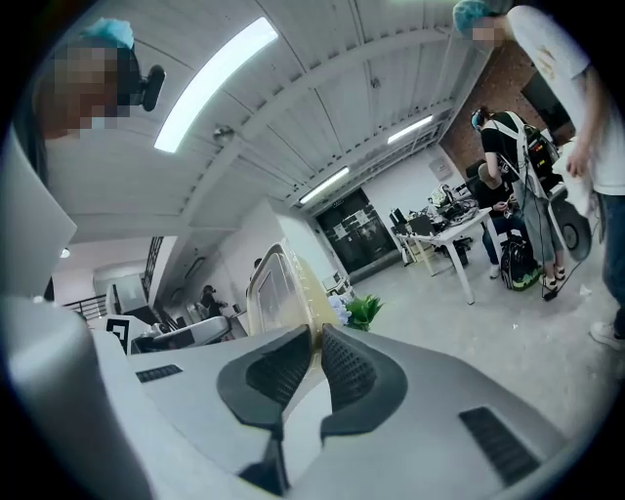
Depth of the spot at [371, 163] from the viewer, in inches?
Around 146.5in.
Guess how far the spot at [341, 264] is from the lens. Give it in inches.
It's about 209.4in away.
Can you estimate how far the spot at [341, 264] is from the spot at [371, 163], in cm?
Straight line: 345.1cm.
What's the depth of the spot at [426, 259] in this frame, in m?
Roughly 2.265m from the viewpoint.
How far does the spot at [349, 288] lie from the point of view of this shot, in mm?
I'd say 3566mm.
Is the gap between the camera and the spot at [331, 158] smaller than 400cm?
yes
